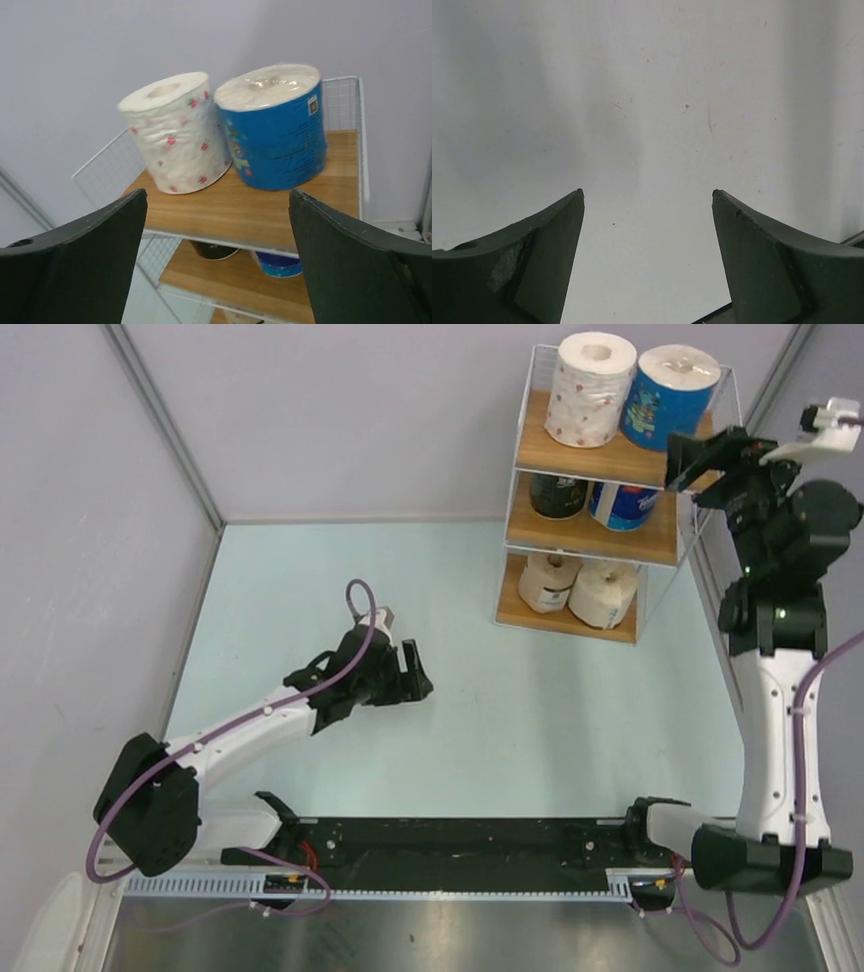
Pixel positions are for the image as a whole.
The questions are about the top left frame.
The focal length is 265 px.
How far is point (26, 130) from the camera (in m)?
0.73
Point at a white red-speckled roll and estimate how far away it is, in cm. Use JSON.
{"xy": [180, 134], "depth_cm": 28.4}
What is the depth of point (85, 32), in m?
0.53
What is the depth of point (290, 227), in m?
0.24
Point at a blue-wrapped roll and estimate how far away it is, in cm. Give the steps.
Position in the image: (277, 128)
Edge pixels: (228, 142), (322, 115)
Apparent size = sqrt((322 - 228)^2 + (142 - 115)^2) = 98 px
True size: about 9.6 cm
Distance = focal length * true size / apparent size = 265 * 9.6 / 98 = 26.0 cm
